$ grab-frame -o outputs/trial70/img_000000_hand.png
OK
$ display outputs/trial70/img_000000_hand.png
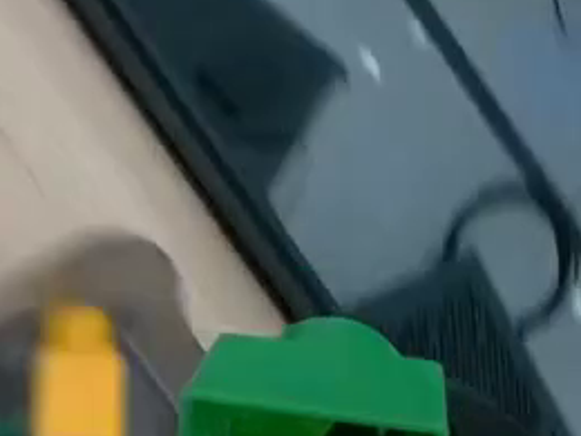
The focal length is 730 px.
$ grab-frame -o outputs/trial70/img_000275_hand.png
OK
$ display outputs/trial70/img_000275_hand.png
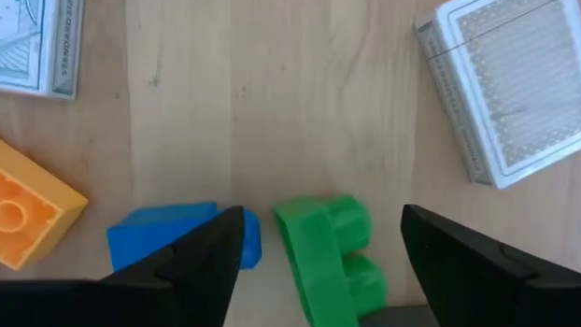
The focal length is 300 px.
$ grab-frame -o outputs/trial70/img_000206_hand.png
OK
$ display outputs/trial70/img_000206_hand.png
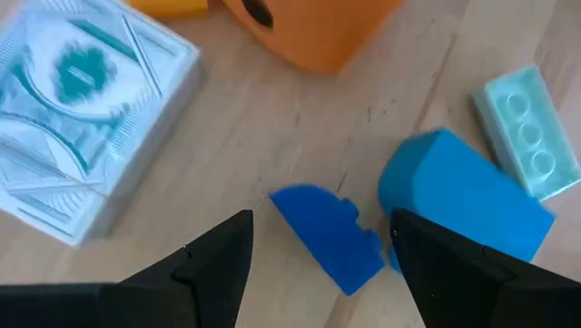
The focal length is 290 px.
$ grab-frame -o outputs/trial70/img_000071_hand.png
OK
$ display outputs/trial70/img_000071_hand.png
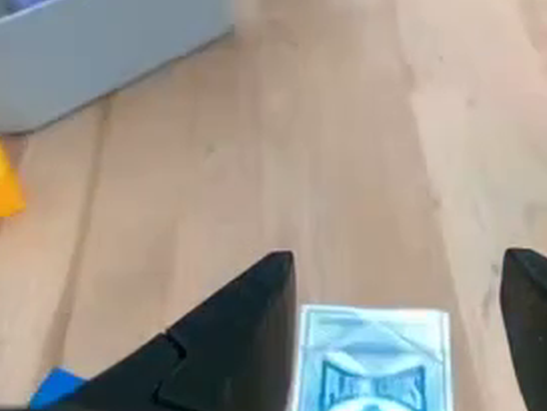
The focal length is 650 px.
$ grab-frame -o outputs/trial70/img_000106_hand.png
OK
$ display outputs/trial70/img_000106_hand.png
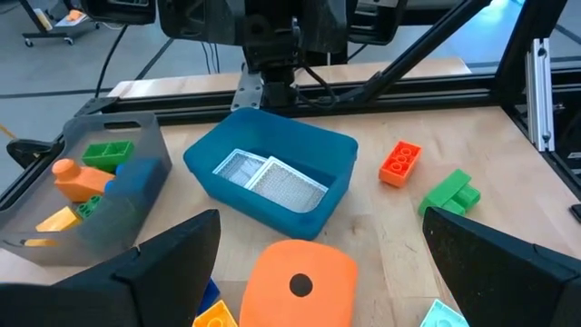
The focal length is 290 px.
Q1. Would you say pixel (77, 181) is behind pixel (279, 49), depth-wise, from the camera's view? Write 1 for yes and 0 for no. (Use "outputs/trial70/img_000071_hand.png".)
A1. 0

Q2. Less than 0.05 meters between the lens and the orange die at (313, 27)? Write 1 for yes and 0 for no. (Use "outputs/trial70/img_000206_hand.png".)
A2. 0

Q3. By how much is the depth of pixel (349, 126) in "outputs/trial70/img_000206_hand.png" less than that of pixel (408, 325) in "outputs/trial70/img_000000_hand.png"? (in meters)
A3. 0.579

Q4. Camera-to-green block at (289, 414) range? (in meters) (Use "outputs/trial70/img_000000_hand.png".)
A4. 0.084

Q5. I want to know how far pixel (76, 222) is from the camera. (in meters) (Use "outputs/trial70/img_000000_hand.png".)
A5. 0.335

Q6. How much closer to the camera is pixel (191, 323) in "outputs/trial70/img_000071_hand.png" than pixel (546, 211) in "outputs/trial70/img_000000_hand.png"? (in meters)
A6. 1.592

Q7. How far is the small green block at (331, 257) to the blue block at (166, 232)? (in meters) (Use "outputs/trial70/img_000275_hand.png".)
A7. 0.067

